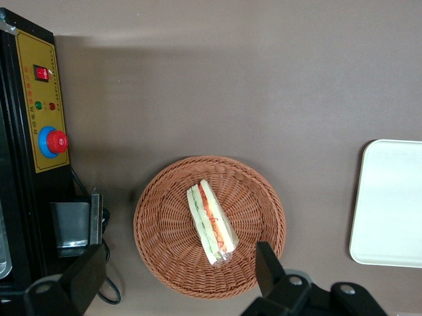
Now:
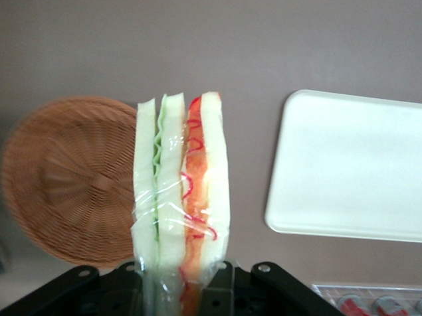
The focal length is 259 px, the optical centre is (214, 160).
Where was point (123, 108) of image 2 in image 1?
[236, 163]
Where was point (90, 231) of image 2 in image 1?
[194, 265]
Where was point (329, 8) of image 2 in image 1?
[398, 71]
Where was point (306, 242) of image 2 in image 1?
[388, 273]
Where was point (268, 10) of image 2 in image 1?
[345, 76]
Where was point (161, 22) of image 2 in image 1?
[257, 92]
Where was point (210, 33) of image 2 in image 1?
[297, 97]
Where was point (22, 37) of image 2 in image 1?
[150, 110]
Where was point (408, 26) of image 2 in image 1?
out of view
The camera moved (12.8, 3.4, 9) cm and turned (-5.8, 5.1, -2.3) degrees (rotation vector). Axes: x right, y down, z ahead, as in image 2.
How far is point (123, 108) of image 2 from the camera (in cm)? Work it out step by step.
Match in image 1: (236, 163)
Lens distortion: small
Without the rotation = (236, 163) rotated by (5.8, -5.1, 2.3) degrees = (213, 137)
Parallax in x = 213 - 123 = 90 px
Pixels from centre = 213 - 214 = -1 px
Depth = (focal length · move right - pixels from centre · move ahead) / parallax = (259 · 12.8 - (-1) · 9) / 90 = (3315.2 - (-9)) / 90 = 3324.2 / 90 = 36.9 cm
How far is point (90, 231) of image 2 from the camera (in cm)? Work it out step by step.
Match in image 1: (194, 265)
Lens distortion: small
Without the rotation = (194, 265) rotated by (5.8, -5.1, 2.3) degrees = (168, 235)
Parallax in x = 168 - 90 = 78 px
Pixels from centre = 168 - 214 = -46 px
Depth = (focal length · move right - pixels from centre · move ahead) / parallax = (259 · 12.8 - (-46) · 9) / 78 = (3315.2 - (-414)) / 78 = 3729.2 / 78 = 47.8 cm
